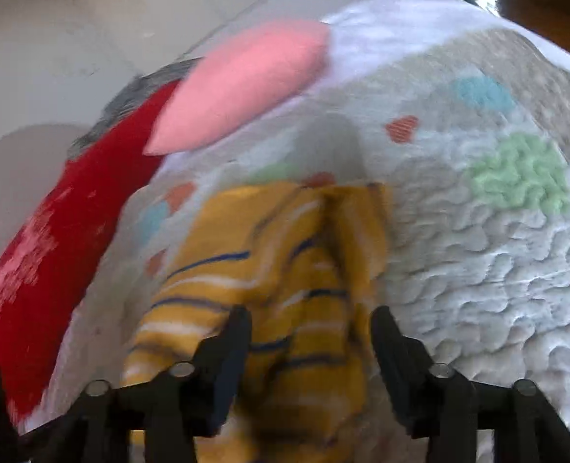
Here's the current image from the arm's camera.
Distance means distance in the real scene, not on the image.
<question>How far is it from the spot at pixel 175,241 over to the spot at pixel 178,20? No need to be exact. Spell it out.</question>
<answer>One thousand nine hundred sixty-four millimetres.</answer>
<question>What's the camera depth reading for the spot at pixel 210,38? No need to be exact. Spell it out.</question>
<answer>One thousand seven hundred thirty-six millimetres.</answer>
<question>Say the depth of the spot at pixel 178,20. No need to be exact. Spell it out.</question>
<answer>One thousand six hundred four millimetres.</answer>
